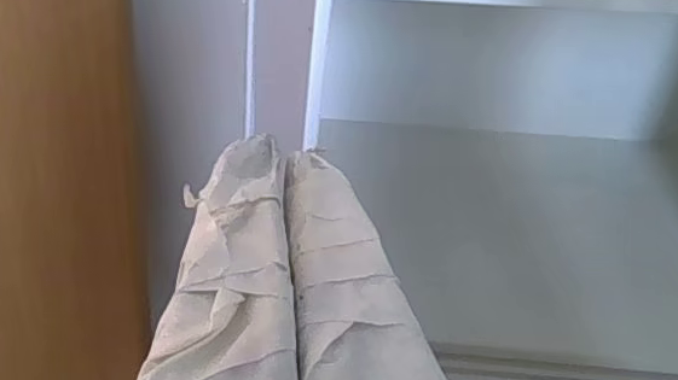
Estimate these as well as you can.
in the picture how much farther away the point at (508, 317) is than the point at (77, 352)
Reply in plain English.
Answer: Relative to the camera, the point at (508, 317) is deeper than the point at (77, 352) by 0.44 meters.
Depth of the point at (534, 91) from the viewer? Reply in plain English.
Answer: The camera depth at the point at (534, 91) is 1.36 meters.
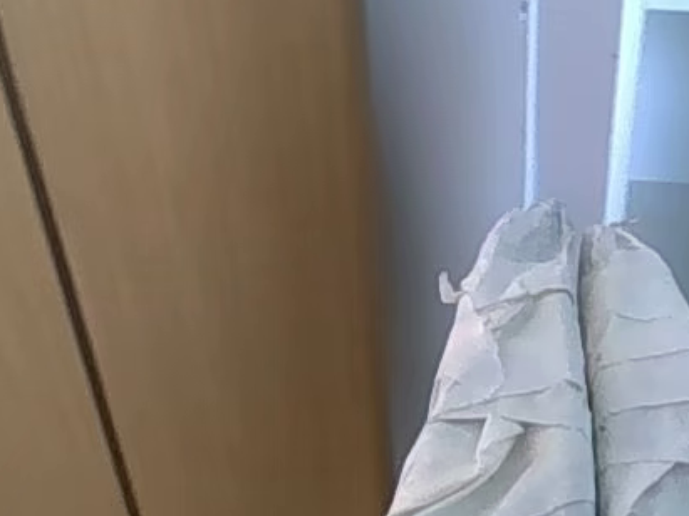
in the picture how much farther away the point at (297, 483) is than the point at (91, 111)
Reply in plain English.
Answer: Relative to the camera, the point at (297, 483) is deeper than the point at (91, 111) by 0.14 meters.
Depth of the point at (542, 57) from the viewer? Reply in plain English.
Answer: The camera depth at the point at (542, 57) is 0.62 meters.
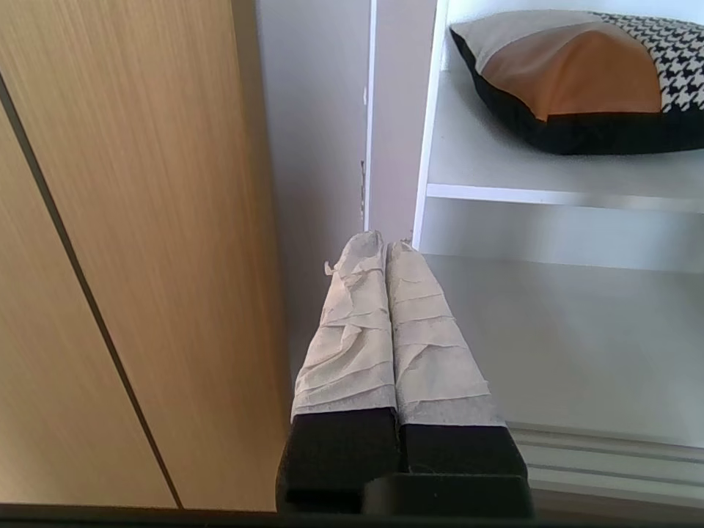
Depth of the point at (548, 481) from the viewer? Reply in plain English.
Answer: The camera depth at the point at (548, 481) is 0.80 meters.
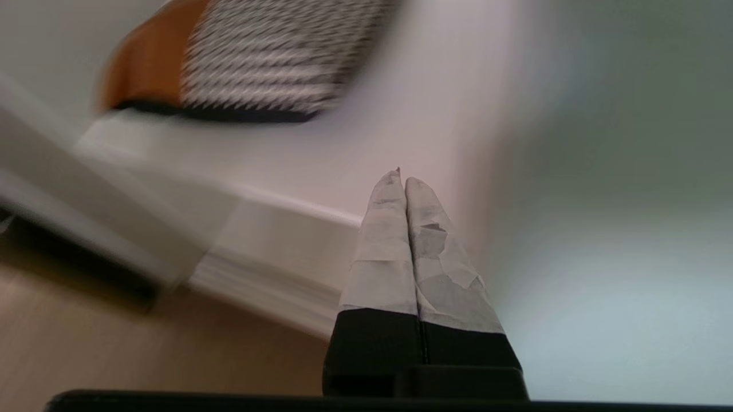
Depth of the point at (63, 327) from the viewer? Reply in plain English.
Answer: The camera depth at the point at (63, 327) is 1.12 meters.
